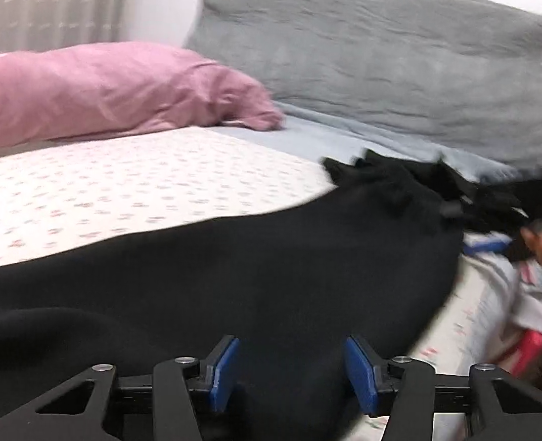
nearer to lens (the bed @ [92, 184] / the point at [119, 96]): the bed @ [92, 184]
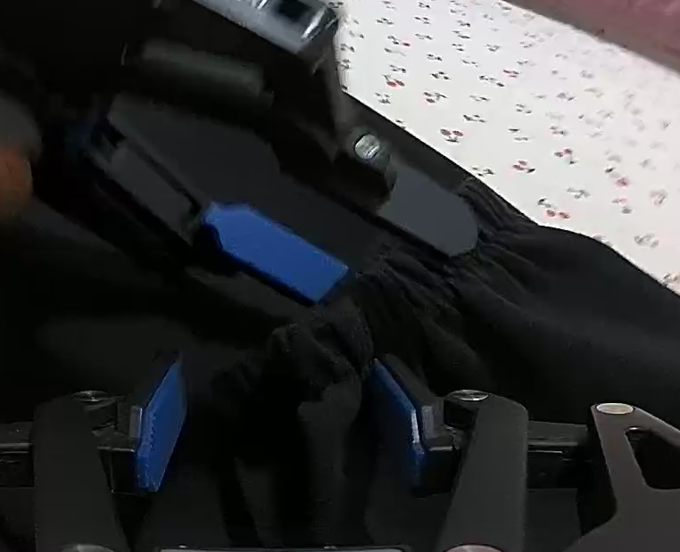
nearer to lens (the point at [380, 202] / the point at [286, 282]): the point at [380, 202]
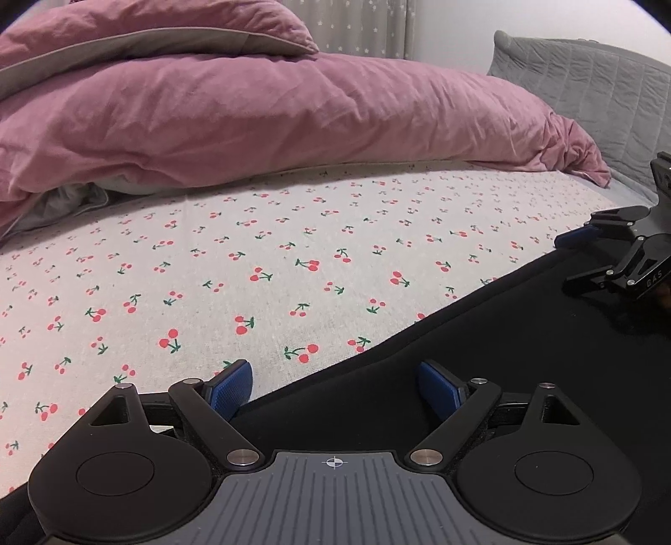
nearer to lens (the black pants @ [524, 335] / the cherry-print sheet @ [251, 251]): the black pants
